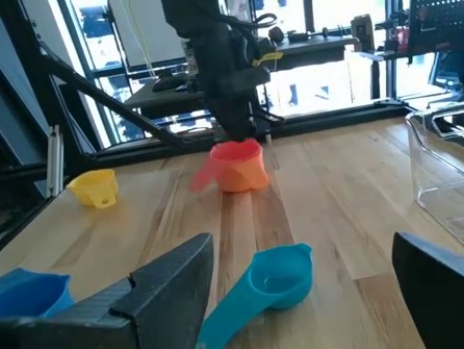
To grasp the orange cup at column 234, row 165, the jaws have to slide left.
The z-distance from the camera to the orange cup at column 234, row 165 is forty-nine centimetres.
